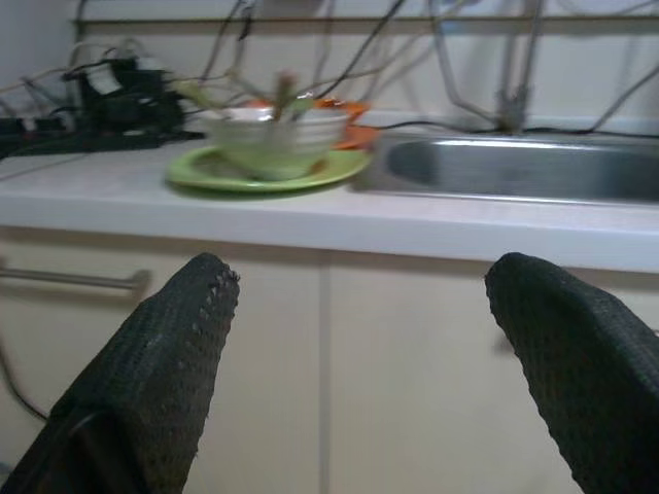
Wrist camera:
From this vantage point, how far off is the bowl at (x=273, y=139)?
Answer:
It's about 39.1 centimetres away.
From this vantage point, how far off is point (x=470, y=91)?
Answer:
It's about 82.2 centimetres away.
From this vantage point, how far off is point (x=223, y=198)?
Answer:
It's about 41.1 centimetres away.
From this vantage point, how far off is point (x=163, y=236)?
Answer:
It's about 41.2 centimetres away.
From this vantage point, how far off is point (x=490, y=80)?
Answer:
It's about 80.3 centimetres away.
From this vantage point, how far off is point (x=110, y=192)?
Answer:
It's about 43.4 centimetres away.
